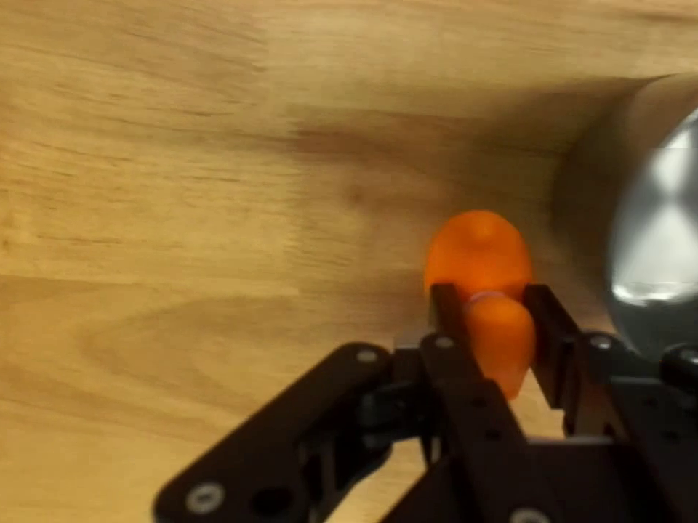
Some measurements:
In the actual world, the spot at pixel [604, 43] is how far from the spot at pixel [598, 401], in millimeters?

It comes to 131mm.

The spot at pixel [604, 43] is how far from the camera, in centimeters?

Its depth is about 17.6cm.

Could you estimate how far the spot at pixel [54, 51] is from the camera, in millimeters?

It's roughly 196mm from the lens.

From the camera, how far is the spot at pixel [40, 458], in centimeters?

I'd say 25.8cm.

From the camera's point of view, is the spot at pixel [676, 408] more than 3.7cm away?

Yes.

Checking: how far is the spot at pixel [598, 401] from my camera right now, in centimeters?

Approximately 10.2cm.

